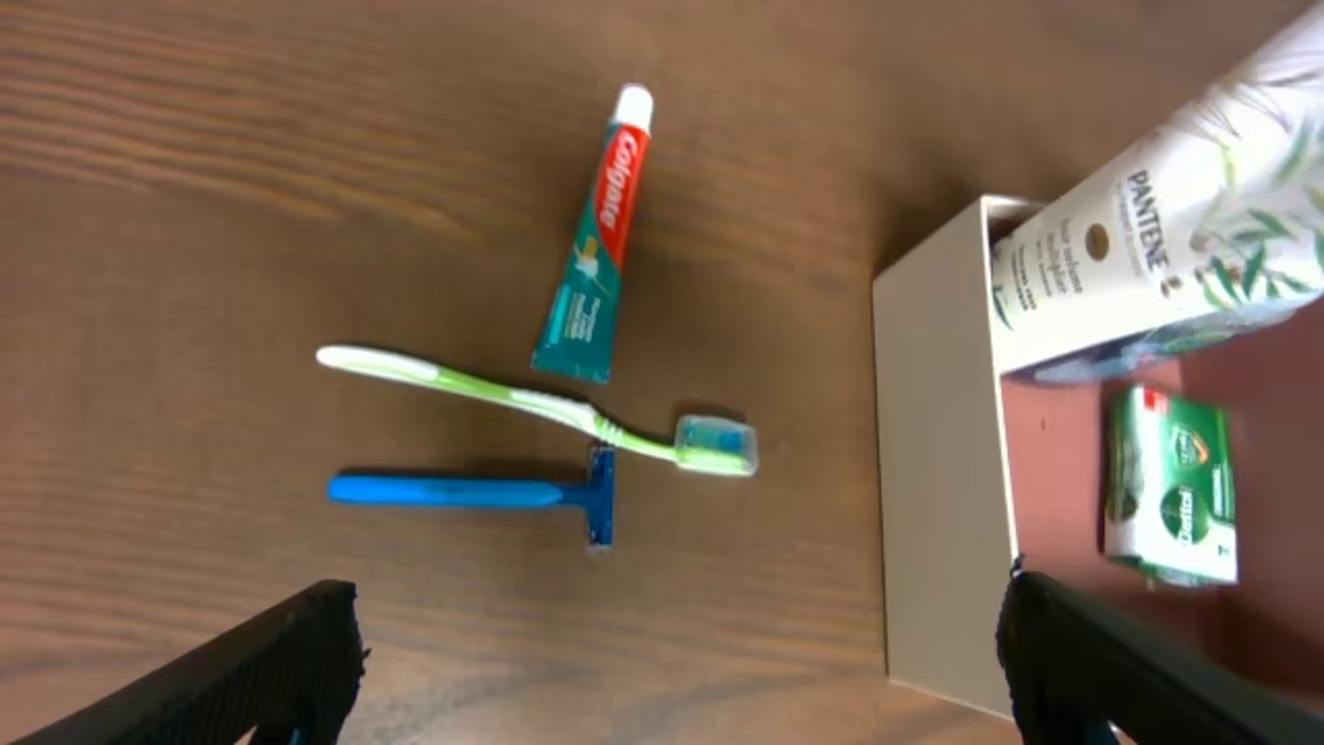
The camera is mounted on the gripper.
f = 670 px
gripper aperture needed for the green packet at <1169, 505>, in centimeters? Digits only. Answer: 5.7
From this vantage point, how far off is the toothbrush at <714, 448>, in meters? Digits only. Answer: 0.296
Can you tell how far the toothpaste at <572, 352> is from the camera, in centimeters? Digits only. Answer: 30.1
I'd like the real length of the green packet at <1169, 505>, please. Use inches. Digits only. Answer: 3.6
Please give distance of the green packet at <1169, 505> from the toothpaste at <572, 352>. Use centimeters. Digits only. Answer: 29.1
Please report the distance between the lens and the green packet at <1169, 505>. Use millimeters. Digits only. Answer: 316
